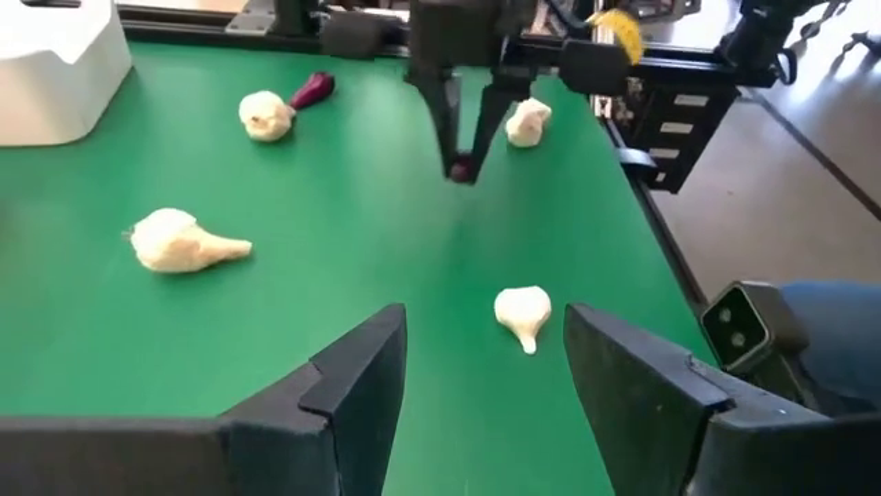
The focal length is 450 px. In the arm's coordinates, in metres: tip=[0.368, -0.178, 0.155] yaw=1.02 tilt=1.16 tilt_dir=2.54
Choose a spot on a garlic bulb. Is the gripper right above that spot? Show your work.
Garlic bulb: at (175, 247)
Going straight down, the gripper lands: below the image
Gap right in the image ≈ -0.172 m
Gap up in the image ≈ 0.145 m
Image right, in the arm's axes = (cos(yaw), sin(yaw)) = (cos(1.02), sin(1.02)) = (0.523, 0.852)
Image up, in the arm's axes = (-sin(yaw), cos(yaw)) = (-0.852, 0.523)
Move = gap right × image right + gap up × image up = -0.172 × (0.523, 0.852) + 0.145 × (-0.852, 0.523) = (-0.213, -0.071) m
Goal = tip + move = (0.368, -0.178) + (-0.213, -0.071) = (0.155, -0.249) m
Length of the move = √((-0.213)² + (-0.071)²) = 0.225 m
Lined up (within 0.02 m)? 0.225 ≥ 0.02, so no
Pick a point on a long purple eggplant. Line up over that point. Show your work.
Long purple eggplant: at (317, 90)
Going straight down, the gripper lands: below the image
Gap right in the image ≈ -0.131 m
Gap up in the image ≈ 0.393 m
Image right, in the arm's axes = (cos(yaw), sin(yaw)) = (cos(1.02), sin(1.02)) = (0.523, 0.852)
Image up, in the arm's axes = (-sin(yaw), cos(yaw)) = (-0.852, 0.523)
Move = gap right × image right + gap up × image up = -0.131 × (0.523, 0.852) + 0.393 × (-0.852, 0.523) = (-0.403, 0.094) m
Goal = tip + move = (0.368, -0.178) + (-0.403, 0.094) = (-0.035, -0.084) m
Length of the move = √((-0.403)² + 0.094²) = 0.414 m
Already lined up (within 0.02 m)? 0.414 ≥ 0.02, so no
